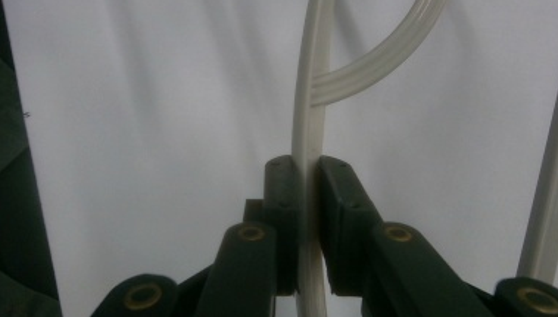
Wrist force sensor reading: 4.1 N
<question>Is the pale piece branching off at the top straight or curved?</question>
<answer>Curved</answer>
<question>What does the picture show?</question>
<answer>A black gripper has its jaws around a pale, ribbed strip with a curved branch, over a white surface, with another pale strip at the right edge.</answer>
<question>Relative to the spot at pixel (317, 277), how far back does the spot at pixel (530, 183) sit? Reply in plain English.</question>
<answer>Around 8.3 cm deeper.</answer>
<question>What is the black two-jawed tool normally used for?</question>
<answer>Gripping objects</answer>
<question>distance the bar seen at (309, 176) and the spot at pixel (237, 123)
Reply in plain English.</question>
<answer>~9.6 cm</answer>
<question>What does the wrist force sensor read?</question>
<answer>4.1 N</answer>
<question>Compare the bar seen at (309, 176) with the spot at pixel (424, 159): which one is closer to the camera? Reply in plain English.</question>
<answer>Looks like the bar seen at (309, 176).</answer>
